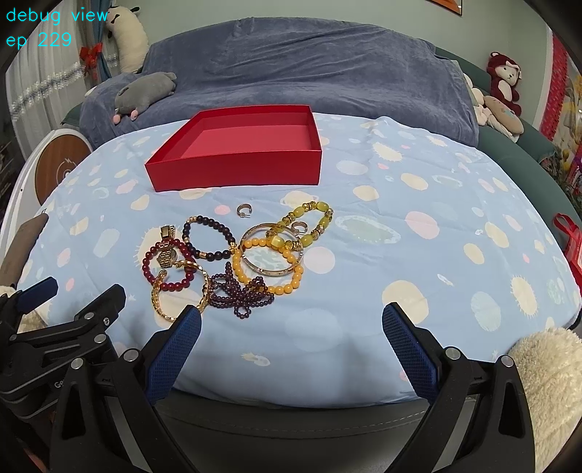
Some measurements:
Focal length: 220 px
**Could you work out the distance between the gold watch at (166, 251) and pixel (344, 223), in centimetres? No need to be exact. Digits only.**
19

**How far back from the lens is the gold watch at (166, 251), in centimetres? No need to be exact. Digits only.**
21

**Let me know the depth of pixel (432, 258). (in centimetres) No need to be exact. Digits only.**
21

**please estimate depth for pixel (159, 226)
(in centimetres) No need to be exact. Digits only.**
24

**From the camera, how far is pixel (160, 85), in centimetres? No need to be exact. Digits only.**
90

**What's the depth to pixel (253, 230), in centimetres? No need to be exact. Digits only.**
23

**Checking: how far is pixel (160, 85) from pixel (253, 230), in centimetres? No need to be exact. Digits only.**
134

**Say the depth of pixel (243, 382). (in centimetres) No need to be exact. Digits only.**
14

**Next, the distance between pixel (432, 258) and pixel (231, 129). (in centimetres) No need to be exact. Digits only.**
44

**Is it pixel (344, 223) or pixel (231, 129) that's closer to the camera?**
pixel (344, 223)

